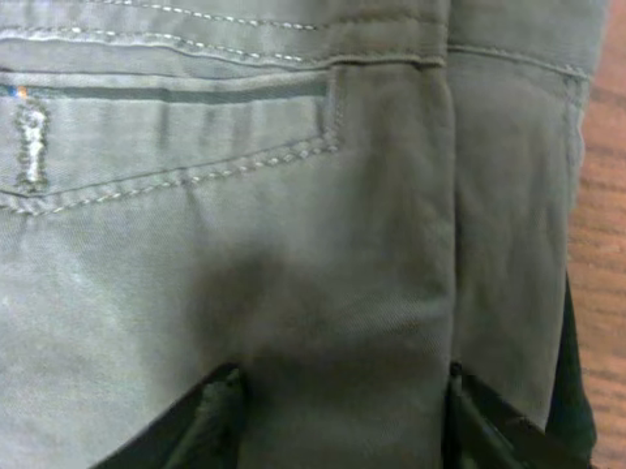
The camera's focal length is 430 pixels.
### Camera-to-grey shorts at [247, 196] range in metres? Tell me briefly.
0.09 meters or so.

### Depth estimate for the spot at pixel [399, 266], please. Report lengths in metres. Tell me briefly.
Around 0.09 meters.

### Given 0.05 meters, is the spot at pixel [432, 25] nearer the camera than that?
no

### Depth of the spot at pixel [303, 111] from the viewer in metres? Tell me briefly.
Depth: 0.09 meters.

